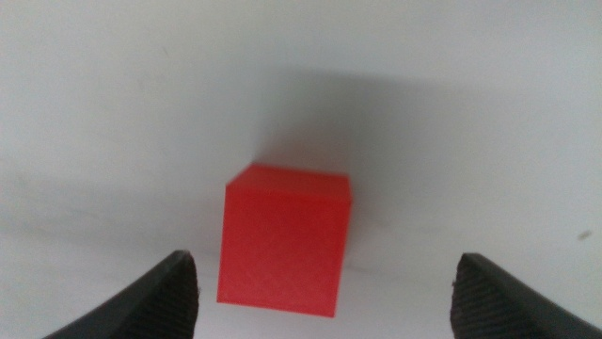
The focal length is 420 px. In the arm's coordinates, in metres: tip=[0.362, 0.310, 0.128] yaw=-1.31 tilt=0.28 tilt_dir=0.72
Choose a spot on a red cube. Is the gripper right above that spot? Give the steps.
Red cube: at (284, 235)
Going straight down, the gripper lands at: (333, 240)
Gap right in the picture ≈ -0.018 m
Gap up in the picture ≈ 0.001 m
Picture right, in the arm's axes = (cos(yaw), sin(yaw)) = (cos(-1.31), sin(-1.31)) = (0.258, -0.966)
Picture up, in the arm's axes = (-sin(yaw), cos(yaw)) = (0.966, 0.258)
Move = gap right × picture right + gap up × picture up = -0.018 × (0.258, -0.966) + 0.001 × (0.966, 0.258) = (-0.004, 0.018) m
New position = tip + move = (0.362, 0.310) + (-0.004, 0.018) = (0.358, 0.328) m
Length of the move = √((-0.004)² + 0.018²) = 0.018 m
Lined up (within 0.02 m)? 0.018 < 0.02, so yes
